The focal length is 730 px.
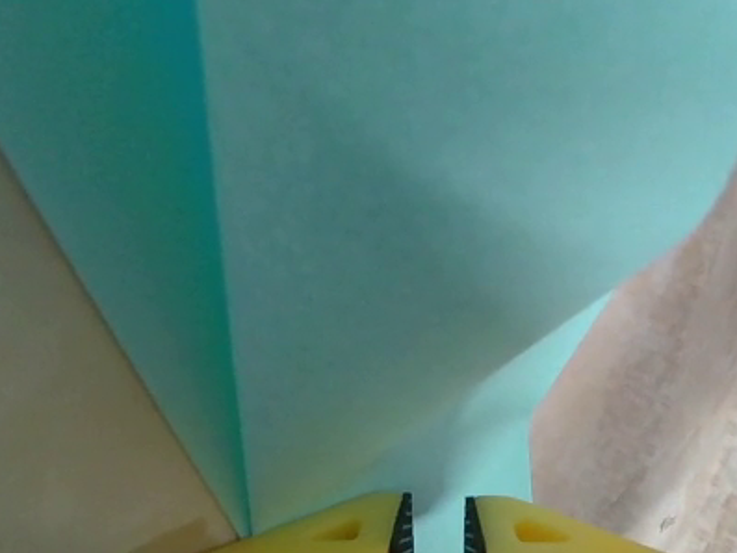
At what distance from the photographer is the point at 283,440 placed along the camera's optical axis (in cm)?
7.7

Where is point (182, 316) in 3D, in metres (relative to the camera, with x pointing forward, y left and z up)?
(0.064, 0.016, -0.003)

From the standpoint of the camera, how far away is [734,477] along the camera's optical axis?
0.860 feet

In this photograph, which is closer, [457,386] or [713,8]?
[457,386]

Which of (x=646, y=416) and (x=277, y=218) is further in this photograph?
(x=646, y=416)

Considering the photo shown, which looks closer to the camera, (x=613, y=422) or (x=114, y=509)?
(x=114, y=509)

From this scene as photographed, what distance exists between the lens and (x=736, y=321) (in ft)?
0.644

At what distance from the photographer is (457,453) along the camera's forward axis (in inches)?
4.06

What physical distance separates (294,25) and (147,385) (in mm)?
33

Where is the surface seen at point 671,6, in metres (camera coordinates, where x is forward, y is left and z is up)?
(0.108, -0.047, 0.042)

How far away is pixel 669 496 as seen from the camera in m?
0.202

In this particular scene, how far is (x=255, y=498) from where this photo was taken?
3.06 inches

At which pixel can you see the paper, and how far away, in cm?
(463, 145), 8.2 cm

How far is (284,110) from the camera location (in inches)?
2.52

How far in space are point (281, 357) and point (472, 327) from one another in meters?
0.031

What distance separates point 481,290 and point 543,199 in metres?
0.016

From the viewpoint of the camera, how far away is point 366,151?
7.2 cm

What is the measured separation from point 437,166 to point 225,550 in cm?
4.6
